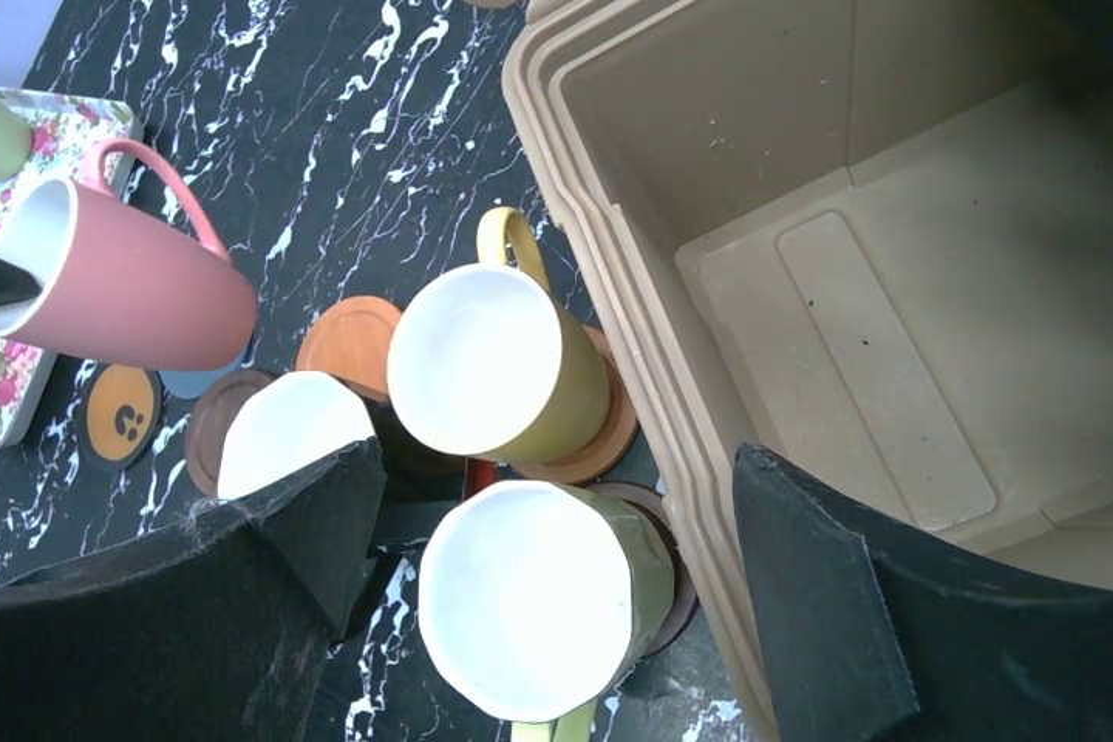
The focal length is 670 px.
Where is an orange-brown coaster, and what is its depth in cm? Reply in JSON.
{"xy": [124, 401], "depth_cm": 48.9}
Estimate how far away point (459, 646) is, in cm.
24.2
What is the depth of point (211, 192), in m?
0.51
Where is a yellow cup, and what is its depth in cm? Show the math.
Position in the image: (496, 377)
Opposite edges: (395, 407), (567, 312)
Apparent size = sqrt((567 - 395)^2 + (407 - 312)^2) = 196 px
Real size ≈ 8.3 cm
Distance from the camera = focal length * real size / apparent size = 670 * 8.3 / 196 = 28.4 cm
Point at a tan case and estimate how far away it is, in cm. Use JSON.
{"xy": [906, 246], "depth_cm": 33.0}
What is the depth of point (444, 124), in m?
0.45
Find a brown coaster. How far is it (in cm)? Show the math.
Position in the image: (215, 405)
Opposite edges: (191, 478), (245, 370)
Apparent size = sqrt((245 - 191)^2 + (478 - 370)^2) = 121 px
Real size ≈ 8.0 cm
Distance from the camera = focal length * real size / apparent size = 670 * 8.0 / 121 = 44.3 cm
